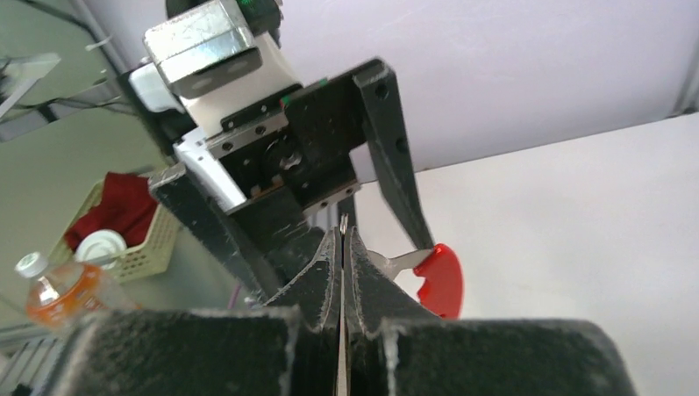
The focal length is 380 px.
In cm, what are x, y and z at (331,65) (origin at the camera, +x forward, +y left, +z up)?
(68.2, 3.3, 23.9)

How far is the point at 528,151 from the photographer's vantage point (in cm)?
74.1

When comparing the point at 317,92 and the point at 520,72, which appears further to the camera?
the point at 520,72

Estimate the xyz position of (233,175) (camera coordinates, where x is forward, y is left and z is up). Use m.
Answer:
(0.223, 0.068, 0.013)

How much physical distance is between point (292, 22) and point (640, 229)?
63.3 cm

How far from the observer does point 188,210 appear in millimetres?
190

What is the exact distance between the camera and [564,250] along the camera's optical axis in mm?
562

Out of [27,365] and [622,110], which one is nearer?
[27,365]

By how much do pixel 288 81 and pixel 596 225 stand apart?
56.9 centimetres

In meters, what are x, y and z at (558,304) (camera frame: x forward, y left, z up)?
(0.505, -0.279, -0.142)

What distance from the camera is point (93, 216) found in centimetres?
76.4

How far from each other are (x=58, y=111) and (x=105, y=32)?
161 mm

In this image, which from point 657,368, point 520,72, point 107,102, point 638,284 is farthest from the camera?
point 520,72

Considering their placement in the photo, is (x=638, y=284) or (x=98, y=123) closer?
(x=638, y=284)

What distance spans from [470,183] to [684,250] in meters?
0.320

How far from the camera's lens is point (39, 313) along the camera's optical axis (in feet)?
1.646

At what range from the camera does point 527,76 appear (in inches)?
28.09

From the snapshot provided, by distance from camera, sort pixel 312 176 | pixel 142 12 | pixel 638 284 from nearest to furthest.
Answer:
pixel 312 176, pixel 638 284, pixel 142 12

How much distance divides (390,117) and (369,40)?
50.9cm

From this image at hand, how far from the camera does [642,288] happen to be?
495 mm

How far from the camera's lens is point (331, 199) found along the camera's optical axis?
26.2cm

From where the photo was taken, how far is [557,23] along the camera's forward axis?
2.142ft

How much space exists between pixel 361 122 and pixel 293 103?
1.72 inches
